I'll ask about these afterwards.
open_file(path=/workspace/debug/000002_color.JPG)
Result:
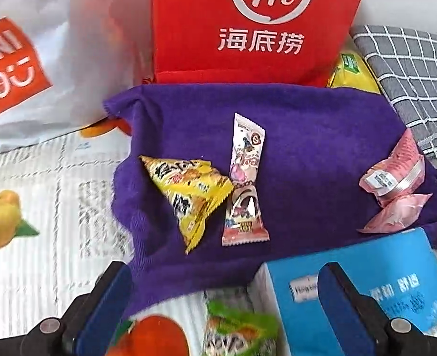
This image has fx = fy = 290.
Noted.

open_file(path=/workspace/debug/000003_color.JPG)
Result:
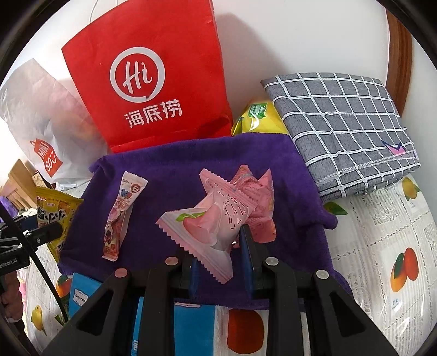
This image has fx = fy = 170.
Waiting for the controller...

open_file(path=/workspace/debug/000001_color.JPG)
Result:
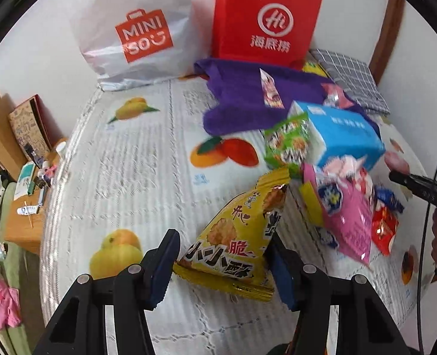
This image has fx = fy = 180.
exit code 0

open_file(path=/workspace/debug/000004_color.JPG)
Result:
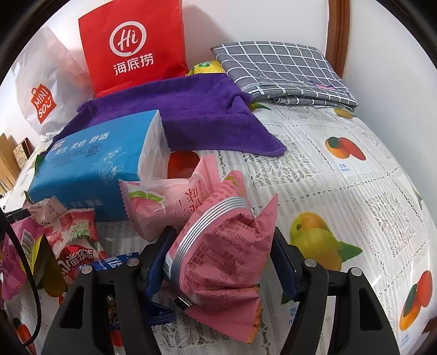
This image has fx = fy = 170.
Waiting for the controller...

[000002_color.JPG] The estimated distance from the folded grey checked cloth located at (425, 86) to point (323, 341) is 44.5cm.
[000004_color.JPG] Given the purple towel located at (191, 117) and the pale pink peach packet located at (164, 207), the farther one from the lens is the purple towel.
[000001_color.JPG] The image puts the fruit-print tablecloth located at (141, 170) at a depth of 19.4cm.
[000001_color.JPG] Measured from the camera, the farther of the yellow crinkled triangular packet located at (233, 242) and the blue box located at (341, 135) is the blue box.
